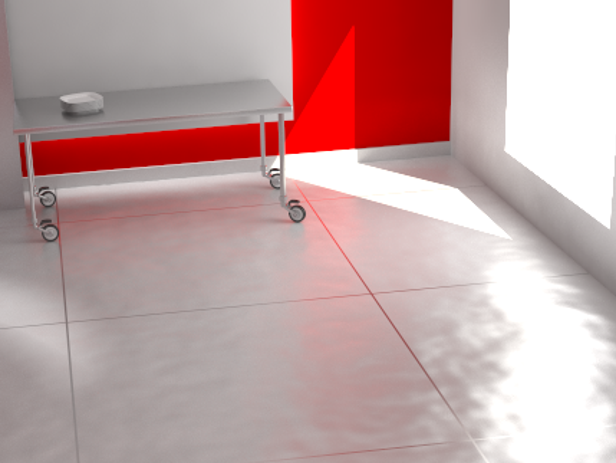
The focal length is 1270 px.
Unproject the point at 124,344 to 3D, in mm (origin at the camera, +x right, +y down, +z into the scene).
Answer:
(-844, 519, 5803)

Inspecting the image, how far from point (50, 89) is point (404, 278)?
2527mm

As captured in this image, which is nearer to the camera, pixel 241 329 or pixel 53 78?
pixel 241 329

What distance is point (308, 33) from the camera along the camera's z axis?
8108mm

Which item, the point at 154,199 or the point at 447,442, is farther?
the point at 154,199

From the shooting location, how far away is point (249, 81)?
7.74 metres

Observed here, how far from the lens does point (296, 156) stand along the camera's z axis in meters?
8.34

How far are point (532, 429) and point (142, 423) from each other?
1.52 metres

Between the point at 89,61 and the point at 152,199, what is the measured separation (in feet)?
3.05

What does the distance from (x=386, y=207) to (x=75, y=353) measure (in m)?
2.48

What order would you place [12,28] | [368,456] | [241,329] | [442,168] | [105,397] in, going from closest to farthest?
[368,456]
[105,397]
[241,329]
[12,28]
[442,168]

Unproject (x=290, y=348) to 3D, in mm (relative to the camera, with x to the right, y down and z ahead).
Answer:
(-80, 526, 5741)

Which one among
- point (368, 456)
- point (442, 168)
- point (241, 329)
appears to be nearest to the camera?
point (368, 456)

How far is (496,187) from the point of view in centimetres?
776

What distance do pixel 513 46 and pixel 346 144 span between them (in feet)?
4.79

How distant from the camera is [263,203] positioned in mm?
7692

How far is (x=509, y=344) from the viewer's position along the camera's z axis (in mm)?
5764

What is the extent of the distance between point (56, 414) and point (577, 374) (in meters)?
2.18

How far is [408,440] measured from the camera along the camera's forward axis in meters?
4.95

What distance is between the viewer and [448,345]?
5.76 meters

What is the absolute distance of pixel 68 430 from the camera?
16.5ft

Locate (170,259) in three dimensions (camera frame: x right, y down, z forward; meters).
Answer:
(-0.74, 0.15, 6.83)

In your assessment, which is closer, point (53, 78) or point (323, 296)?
point (323, 296)
